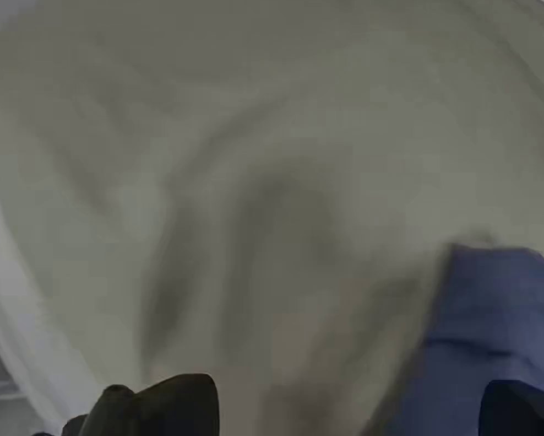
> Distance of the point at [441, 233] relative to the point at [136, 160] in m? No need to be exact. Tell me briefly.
It comes to 0.16 m.
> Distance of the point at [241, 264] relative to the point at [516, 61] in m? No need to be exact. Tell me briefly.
It comes to 0.34 m.
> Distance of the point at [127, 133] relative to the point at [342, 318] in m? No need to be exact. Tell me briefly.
It comes to 0.14 m.
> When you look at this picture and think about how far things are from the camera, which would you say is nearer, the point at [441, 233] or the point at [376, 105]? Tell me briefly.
The nearer one is the point at [441, 233].
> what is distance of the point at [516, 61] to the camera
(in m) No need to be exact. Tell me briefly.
Estimated at 0.23 m.
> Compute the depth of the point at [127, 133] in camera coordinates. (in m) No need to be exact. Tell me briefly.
I'd estimate 0.15 m.
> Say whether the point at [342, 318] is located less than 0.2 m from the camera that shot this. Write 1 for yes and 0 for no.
1
